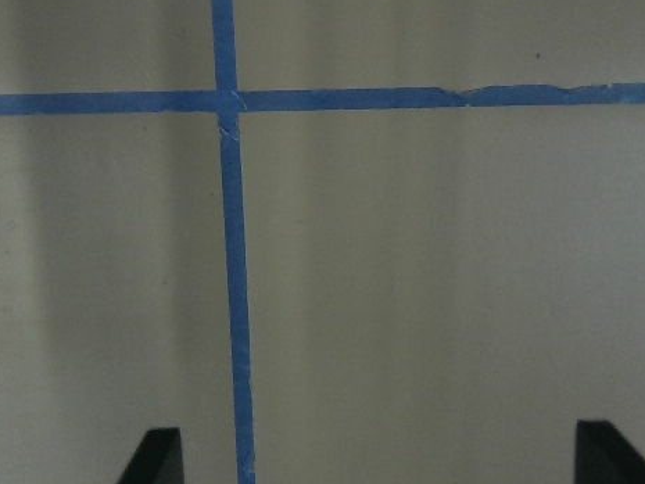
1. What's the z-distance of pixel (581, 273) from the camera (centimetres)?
The depth is 33.8 centimetres.
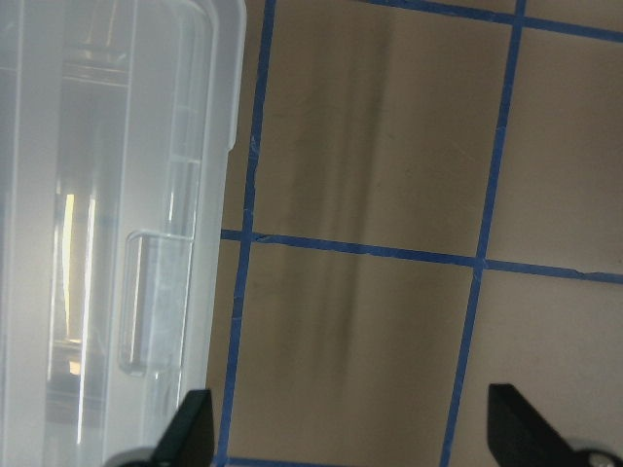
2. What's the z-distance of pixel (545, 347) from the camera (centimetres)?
The depth is 47.6 centimetres.
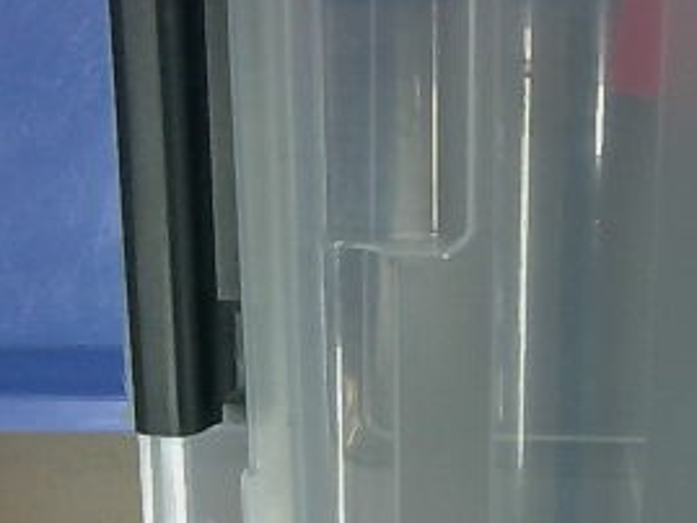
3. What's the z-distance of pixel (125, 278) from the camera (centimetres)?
The depth is 28.9 centimetres.
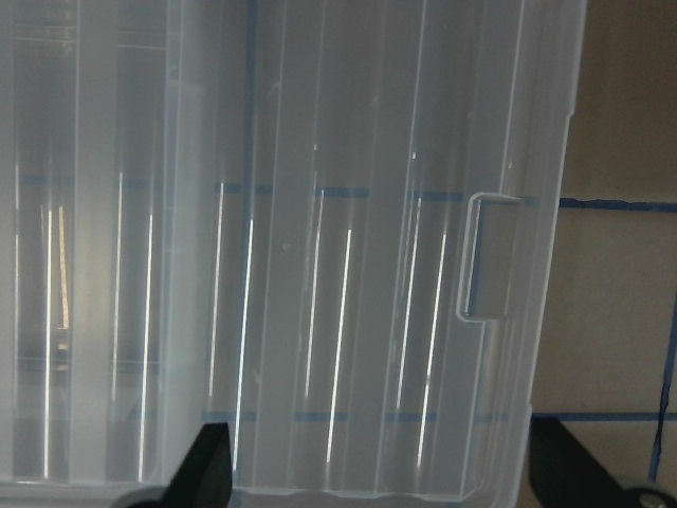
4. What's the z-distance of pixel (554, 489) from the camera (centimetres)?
The depth is 12.9 centimetres.
